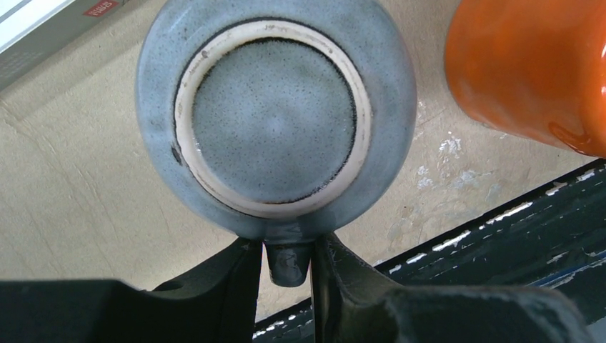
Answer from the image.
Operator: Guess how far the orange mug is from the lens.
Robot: Around 105mm.
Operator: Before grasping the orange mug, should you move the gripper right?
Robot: Yes.
